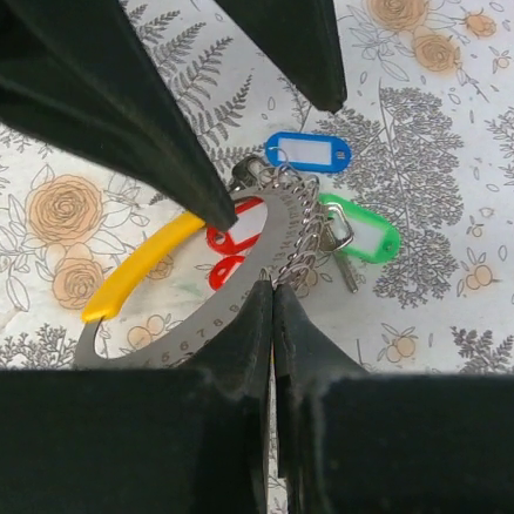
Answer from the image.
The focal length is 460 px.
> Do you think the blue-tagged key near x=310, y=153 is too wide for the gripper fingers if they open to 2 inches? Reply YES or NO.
NO
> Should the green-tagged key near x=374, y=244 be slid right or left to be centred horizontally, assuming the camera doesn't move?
Left
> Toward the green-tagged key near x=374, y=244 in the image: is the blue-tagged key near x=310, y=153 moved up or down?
Down
